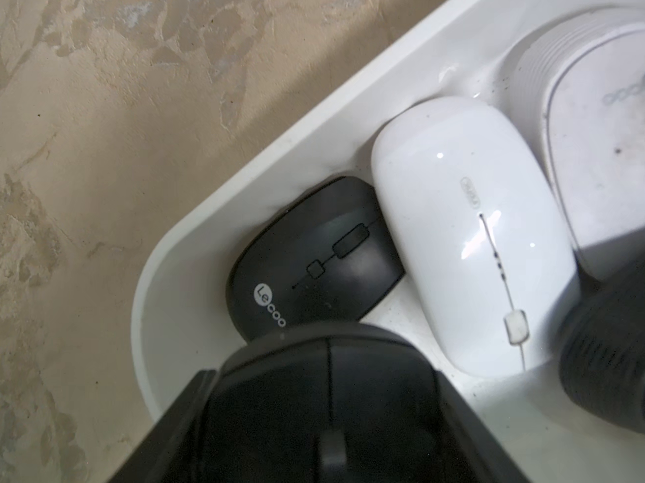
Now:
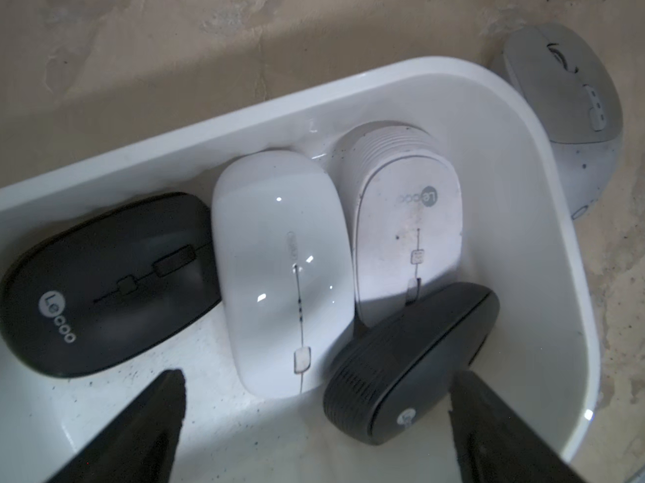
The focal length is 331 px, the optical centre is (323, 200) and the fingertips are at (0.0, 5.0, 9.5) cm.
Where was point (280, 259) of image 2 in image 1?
[460, 211]
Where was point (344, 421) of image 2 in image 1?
[601, 404]
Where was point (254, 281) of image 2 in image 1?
[435, 242]
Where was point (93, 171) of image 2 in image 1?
[260, 166]
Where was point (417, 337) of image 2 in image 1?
out of view
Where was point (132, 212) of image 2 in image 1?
[305, 202]
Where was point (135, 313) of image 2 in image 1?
[328, 294]
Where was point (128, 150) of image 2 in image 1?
[279, 141]
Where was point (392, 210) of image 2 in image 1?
[599, 118]
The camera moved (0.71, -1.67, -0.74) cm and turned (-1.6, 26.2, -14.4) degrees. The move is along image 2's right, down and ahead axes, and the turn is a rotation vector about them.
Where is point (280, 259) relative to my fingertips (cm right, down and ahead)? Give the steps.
Match in image 1: (460, 211)
Lens distortion: small
Without the rotation = (460, 211) rotated by (1.6, -26.2, 14.4) degrees = (298, 214)
Parallax in y = 214 - 259 = -45 px
Pixels from centre = 214 - 200 = 14 px
Depth = (focal length * move down - pixels from centre * move ahead) / parallax = (331 * (-1.67) - 14 * (-0.74)) / (-45) = (-552.77 - (-10.36)) / (-45) = -542.41 / (-45) = 12.1 cm
Right of the camera ~ -1.6 cm
Down from the camera ~ 2.0 cm
From the fingertips = (right, down, depth) - fingertips = (-1.6, 2.0, 12.1) - (0.0, 5.0, 9.5) = (-1.6, -3.0, 2.6) cm
Between the fingers? no
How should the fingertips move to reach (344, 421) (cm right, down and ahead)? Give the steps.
Match in image 1: (601, 404)
Lens distortion: small, but non-square pixels can throw off triangulation
Estimated depth ~ 14.4 cm
Right of the camera ~ 0.9 cm
Down from the camera ~ 9.0 cm
From the fingertips = (right, down, depth) - fingertips = (0.9, 9.0, 14.4) - (0.0, 5.0, 9.5) = (0.9, 4.0, 4.9) cm
Between the fingers? no
